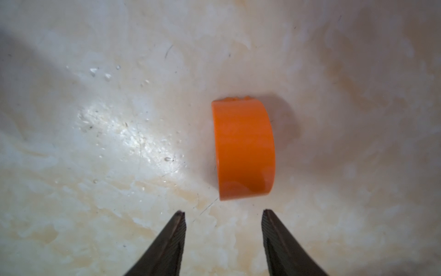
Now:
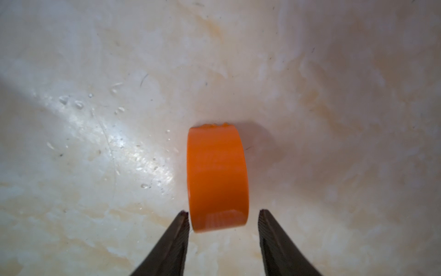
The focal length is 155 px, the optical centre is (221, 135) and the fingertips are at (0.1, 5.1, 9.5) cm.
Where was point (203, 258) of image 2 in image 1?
[222, 231]
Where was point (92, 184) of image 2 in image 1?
[119, 157]
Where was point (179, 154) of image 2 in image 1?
[201, 128]
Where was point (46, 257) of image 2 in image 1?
[78, 225]
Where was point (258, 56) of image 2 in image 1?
[282, 25]
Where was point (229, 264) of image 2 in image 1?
[245, 238]
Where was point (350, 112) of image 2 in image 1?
[375, 86]
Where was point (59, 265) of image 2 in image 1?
[89, 233]
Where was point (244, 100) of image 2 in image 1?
[267, 72]
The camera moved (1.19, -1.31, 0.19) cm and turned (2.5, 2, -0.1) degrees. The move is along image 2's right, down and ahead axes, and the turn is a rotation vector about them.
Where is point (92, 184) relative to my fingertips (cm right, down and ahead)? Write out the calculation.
Match in image 1: (119, 157)
Lens distortion: small
Corrected for the turn = (119, 157) rotated by (-2.5, -2, 0.1) degrees = (110, 164)
Shift in y = 164 - 184 = -20 px
Pixels from centre = 164 - 135 = 29 px
Depth = (focal length * move down - pixels from centre * move ahead) / shift = (155 * (-1.31) - 29 * 0.19) / (-20) = (-203.05 - 5.51) / (-20) = -208.56 / (-20) = 10.4 cm
Right of the camera: about -8.7 cm
Down from the camera: about 3.1 cm
Offset = (right, down, depth) - fingertips = (-8.7, 3.1, 10.4) - (0.1, 5.1, 9.5) = (-8.8, -2.0, 0.9) cm
If I closed now, would that point be between the fingertips? no
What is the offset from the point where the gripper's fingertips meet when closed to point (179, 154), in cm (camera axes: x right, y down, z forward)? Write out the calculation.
Match in image 1: (201, 128)
Lens distortion: small
Corrected for the turn = (201, 128) rotated by (-2.5, -2, 0.1) degrees = (196, 135)
Shift in y = 135 - 154 = -19 px
Pixels from centre = 135 - 135 = 0 px
Depth = (focal length * move down - pixels from centre * move ahead) / shift = (155 * (-1.31) - 0 * 0.19) / (-19) = (-203.05 - 0) / (-19) = -203.05 / (-19) = 10.7 cm
Right of the camera: about -3.0 cm
Down from the camera: about 1.2 cm
Offset = (right, down, depth) - fingertips = (-3.0, 1.2, 10.7) - (0.1, 5.1, 9.5) = (-3.1, -3.9, 1.2) cm
If I closed now, would that point be between the fingertips? no
